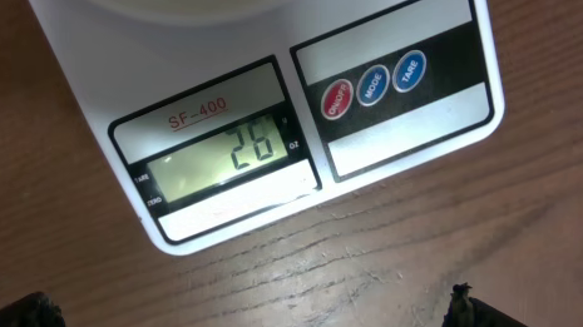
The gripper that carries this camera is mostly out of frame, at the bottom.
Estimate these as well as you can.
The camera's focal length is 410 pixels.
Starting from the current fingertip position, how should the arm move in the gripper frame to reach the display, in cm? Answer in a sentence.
The gripper-frame move from the fingertips to the display is 1.9 centimeters left, 0.7 centimeters up and 7.3 centimeters forward.
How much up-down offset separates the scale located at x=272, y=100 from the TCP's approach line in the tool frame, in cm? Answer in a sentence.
To line the gripper up with the scale in its own frame, it must move 3.2 centimeters up.
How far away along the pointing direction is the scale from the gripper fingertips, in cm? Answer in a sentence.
Counting only the direction the gripper points, the scale is ahead of the jaw tips by 7.8 centimeters.
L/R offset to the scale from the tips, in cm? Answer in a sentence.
The left/right gap between the gripper fingers and the scale measures 0.7 centimeters right.
